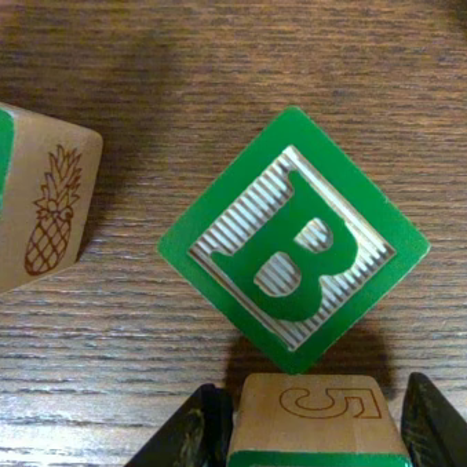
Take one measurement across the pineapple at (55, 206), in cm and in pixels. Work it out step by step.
True span ≈ 2.4 cm
Endpoints: (39, 275), (68, 151)
Span in the image = √((68 − 39)² + (275 − 151)²) = 127 px
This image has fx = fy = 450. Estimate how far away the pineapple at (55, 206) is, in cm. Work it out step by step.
Distance from the camera = focal length × true span ÷ span in the image = 450 × 2.4 ÷ 127 = 8.5 cm
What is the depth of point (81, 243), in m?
0.097
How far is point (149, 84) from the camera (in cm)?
9.3
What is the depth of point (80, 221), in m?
0.094
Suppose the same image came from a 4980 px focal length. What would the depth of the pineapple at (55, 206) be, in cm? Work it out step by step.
Distance from the camera = focal length × true span ÷ span in the image = 4980 × 2.4 ÷ 127 = 94.1 cm
